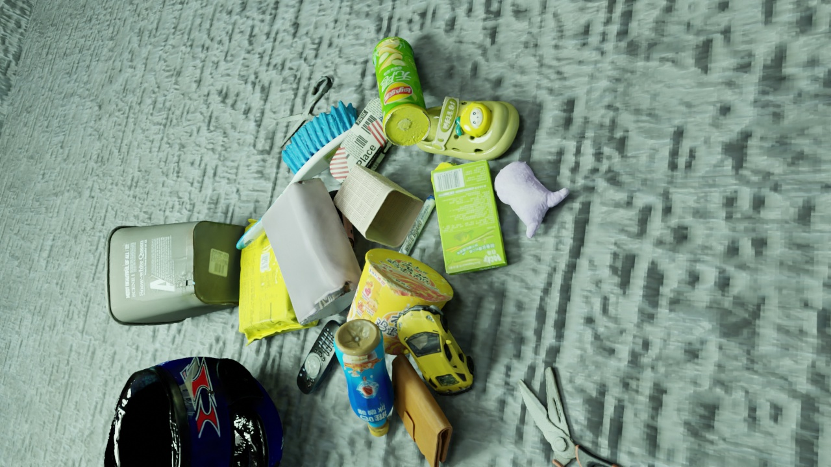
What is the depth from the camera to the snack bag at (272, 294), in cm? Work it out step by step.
Edges: (261, 232), (314, 326)
Real span parallel to the image plane ~ 19.5 cm
Span in pixels = sqrt((314 - 261)**2 + (326 - 232)**2) = 108 px
Focal length ~ 600 px
Distance from the camera = focal length * real span / span in pixels = 600 * 19.5 / 108 = 108.3 cm
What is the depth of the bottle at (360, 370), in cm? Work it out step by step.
Edges: (353, 319), (377, 436)
Real span parallel to the image plane ~ 16.6 cm
Span in pixels = sqrt((377 - 353)**2 + (436 - 319)**2) = 119 px
Distance from the camera = focal length * real span / span in pixels = 600 * 16.6 / 119 = 83.7 cm
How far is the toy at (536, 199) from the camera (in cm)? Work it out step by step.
Edges: (498, 172), (546, 213)
Real span parallel to the image plane ~ 8.7 cm
Span in pixels = sqrt((546 - 498)**2 + (213 - 172)**2) = 63 px
Distance from the camera = focal length * real span / span in pixels = 600 * 8.7 / 63 = 82.9 cm
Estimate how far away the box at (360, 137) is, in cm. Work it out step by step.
Edges: (380, 103), (333, 177)
Real span parallel to the image plane ~ 14.8 cm
Span in pixels = sqrt((380 - 333)**2 + (177 - 103)**2) = 88 px
Distance from the camera = focal length * real span / span in pixels = 600 * 14.8 / 88 = 100.9 cm
